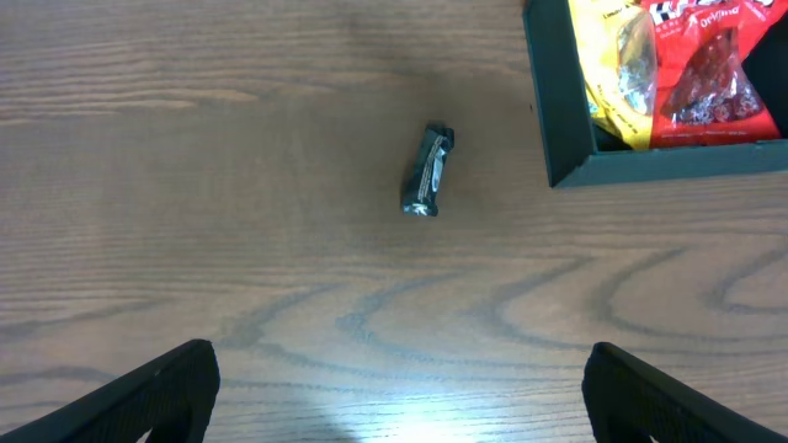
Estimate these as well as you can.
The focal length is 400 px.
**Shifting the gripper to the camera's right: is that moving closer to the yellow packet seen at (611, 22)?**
Yes

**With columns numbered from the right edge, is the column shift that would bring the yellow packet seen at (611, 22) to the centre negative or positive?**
Positive

